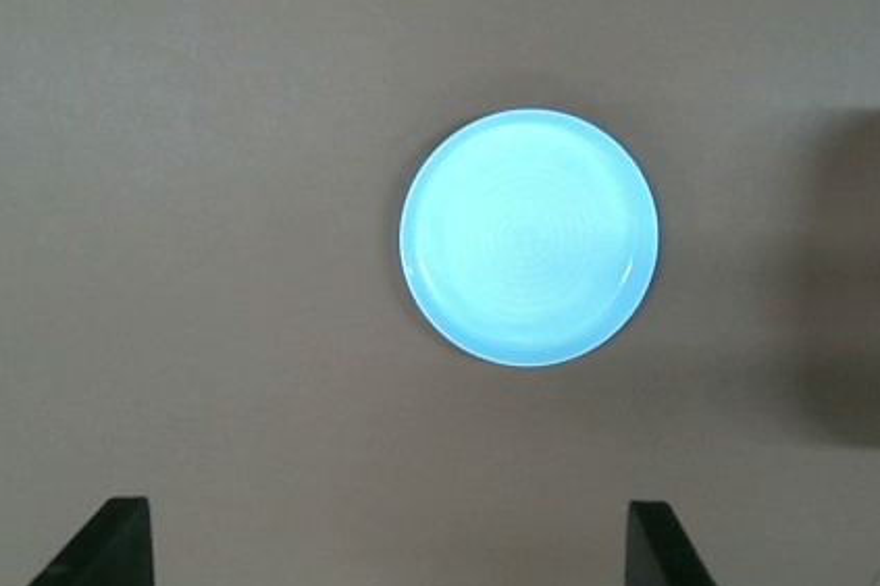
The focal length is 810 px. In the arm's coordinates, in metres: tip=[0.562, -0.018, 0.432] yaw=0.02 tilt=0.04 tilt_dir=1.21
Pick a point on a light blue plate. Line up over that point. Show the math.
Light blue plate: pixel (529, 237)
Spot straight below the gripper: (418, 296)
Offset right in the image ≈ 0.082 m
Offset up in the image ≈ 0.041 m
Image right, in the arm's axes = (cos(yaw), sin(yaw)) = (cos(0.02), sin(0.02)) = (1.000, 0.020)
Image up, in the arm's axes = (-sin(yaw), cos(yaw)) = (-0.020, 1.000)
Move = offset right * image right + offset up * image up = 0.082 * (1.000, 0.020) + 0.041 * (-0.020, 1.000) = (0.081, 0.043) m
Goal = tip + move = (0.562, -0.018) + (0.081, 0.043) = (0.643, 0.025) m
Distance to move = sqrt(0.081^2 + 0.043^2) = 0.092 m
Already lined up (within 0.02 m)? 0.092 >= 0.02, so no
